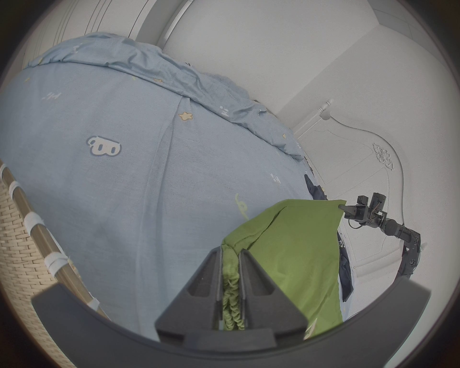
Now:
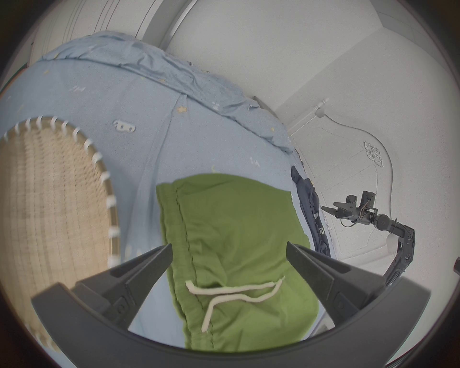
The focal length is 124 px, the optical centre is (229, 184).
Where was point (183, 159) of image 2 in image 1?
[197, 193]
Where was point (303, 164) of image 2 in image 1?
[312, 170]
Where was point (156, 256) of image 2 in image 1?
on the gripper
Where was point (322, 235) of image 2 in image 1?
[341, 249]
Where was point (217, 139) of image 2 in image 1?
[234, 154]
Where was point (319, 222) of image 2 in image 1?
[337, 234]
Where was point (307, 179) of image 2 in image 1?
[319, 186]
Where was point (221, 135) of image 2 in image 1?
[236, 148]
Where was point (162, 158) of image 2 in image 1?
[165, 197]
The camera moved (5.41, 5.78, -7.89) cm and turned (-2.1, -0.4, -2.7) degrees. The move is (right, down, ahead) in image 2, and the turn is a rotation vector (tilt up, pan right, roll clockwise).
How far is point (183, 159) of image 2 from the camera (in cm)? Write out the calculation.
In image 1: (197, 193)
Lens distortion: small
Without the rotation = (197, 193) rotated by (2.1, 0.4, 2.7) degrees = (198, 187)
Disparity in y = 187 - 159 = 28 px
Pixels from centre = 187 - 184 = 3 px
Depth = (focal length · move down - pixels from centre · move ahead) / disparity = (124 · 5.78 - 3 · (-7.89)) / 28 = (716.72 - (-23.67)) / 28 = 740.39 / 28 = 26.4 cm
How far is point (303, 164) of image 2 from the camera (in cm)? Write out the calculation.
In image 1: (312, 170)
Lens distortion: too large to triangulate
Estimated depth ≈ 99.5 cm
